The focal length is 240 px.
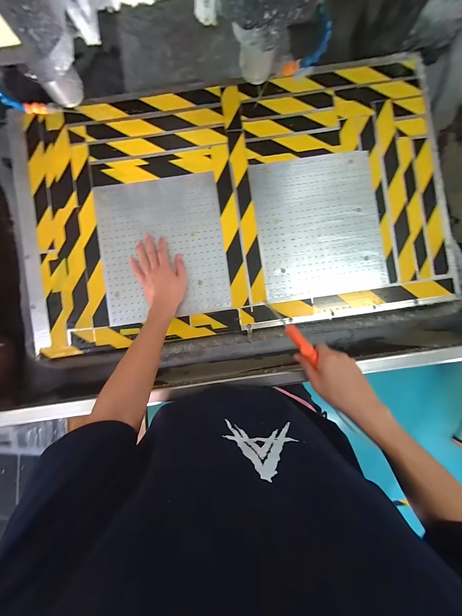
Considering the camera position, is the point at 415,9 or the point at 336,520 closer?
the point at 336,520

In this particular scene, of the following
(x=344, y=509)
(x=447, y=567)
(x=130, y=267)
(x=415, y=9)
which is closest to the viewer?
(x=447, y=567)

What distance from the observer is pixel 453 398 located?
1339 millimetres

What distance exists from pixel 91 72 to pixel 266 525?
1.37 meters

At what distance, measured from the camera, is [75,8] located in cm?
37.3

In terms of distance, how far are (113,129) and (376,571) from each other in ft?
3.18

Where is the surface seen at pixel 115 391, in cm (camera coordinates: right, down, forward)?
(-18.4, 13.4, 37.8)

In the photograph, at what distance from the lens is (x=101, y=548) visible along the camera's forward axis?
241 mm

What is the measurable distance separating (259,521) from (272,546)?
3.8 cm

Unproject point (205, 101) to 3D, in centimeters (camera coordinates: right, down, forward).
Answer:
(-6.1, -49.2, 58.5)

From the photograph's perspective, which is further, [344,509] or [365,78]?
[365,78]

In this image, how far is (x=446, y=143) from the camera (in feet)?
2.60

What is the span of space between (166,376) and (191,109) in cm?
71.1

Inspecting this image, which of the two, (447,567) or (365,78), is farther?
(365,78)

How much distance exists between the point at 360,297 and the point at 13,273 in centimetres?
101.4

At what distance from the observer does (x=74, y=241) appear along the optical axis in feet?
1.86

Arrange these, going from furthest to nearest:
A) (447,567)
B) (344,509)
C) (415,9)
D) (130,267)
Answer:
(415,9)
(130,267)
(344,509)
(447,567)

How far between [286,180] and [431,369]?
149.3cm

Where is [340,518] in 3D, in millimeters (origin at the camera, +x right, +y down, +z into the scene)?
(183, 353, 397)

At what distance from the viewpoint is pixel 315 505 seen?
0.42m

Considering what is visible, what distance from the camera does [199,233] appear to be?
1.867 feet

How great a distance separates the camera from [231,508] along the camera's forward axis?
0.45 metres

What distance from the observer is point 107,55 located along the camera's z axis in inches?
32.58
